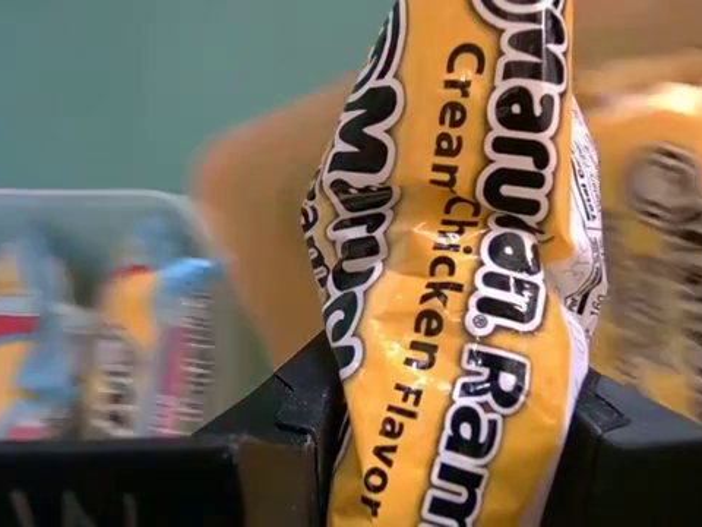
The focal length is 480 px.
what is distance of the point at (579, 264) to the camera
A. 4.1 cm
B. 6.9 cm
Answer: B
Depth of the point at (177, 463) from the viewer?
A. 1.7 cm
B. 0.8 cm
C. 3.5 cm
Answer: C
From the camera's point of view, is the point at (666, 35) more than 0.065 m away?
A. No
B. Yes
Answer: B
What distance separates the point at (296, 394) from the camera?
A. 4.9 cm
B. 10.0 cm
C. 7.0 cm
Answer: C
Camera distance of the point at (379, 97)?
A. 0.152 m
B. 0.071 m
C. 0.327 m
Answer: B
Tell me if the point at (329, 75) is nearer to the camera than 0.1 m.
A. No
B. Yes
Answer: A
